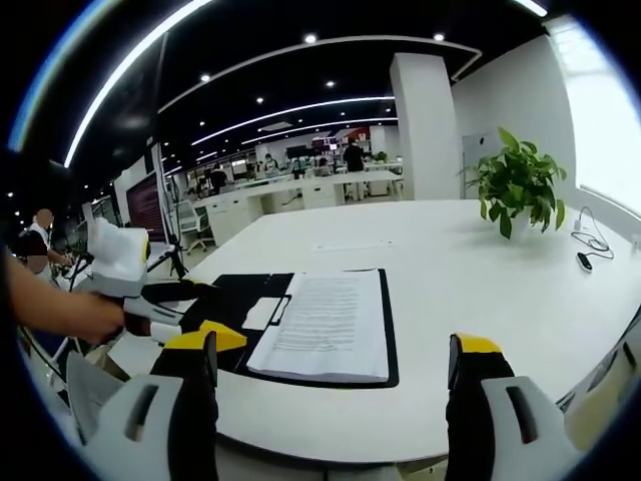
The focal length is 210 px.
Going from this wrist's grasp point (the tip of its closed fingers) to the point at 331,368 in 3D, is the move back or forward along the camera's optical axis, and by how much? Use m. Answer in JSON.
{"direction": "forward", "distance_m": 0.139}

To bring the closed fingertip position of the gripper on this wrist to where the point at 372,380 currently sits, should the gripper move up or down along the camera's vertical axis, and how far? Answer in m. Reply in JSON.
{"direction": "down", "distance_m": 0.123}

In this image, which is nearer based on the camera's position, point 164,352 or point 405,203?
point 164,352

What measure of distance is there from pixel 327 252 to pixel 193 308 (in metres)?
0.431

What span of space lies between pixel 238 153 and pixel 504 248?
21.928 feet

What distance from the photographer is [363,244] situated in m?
0.688

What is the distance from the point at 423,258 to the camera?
542 mm

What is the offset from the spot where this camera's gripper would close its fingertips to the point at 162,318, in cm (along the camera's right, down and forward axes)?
(-17.0, 1.0, 2.8)

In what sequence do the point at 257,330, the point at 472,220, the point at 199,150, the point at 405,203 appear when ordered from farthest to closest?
1. the point at 199,150
2. the point at 405,203
3. the point at 472,220
4. the point at 257,330

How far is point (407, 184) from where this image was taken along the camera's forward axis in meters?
2.915

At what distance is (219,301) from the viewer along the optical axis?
476 mm

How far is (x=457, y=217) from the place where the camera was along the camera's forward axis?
80.4cm

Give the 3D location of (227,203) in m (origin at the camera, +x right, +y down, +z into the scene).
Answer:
(-1.382, -0.572, 2.622)

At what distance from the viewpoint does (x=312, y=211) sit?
1.179 meters

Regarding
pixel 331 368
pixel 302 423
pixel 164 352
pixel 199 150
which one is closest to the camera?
pixel 164 352

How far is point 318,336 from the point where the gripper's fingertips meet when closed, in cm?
22.5

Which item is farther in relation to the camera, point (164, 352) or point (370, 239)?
point (370, 239)

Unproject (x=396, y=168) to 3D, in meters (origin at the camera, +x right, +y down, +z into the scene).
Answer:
(1.706, -1.958, 4.952)

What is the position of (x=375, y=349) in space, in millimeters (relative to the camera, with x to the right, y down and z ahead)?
(70, 156, 288)

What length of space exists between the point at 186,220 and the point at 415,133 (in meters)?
3.577

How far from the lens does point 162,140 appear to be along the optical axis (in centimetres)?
357.2

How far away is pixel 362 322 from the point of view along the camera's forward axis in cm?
34.9

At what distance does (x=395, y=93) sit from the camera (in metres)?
2.543

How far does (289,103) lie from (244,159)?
2299 mm

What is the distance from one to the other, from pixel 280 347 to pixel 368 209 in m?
0.881

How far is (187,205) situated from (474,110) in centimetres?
493.3

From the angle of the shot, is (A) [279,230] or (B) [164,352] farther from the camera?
(A) [279,230]
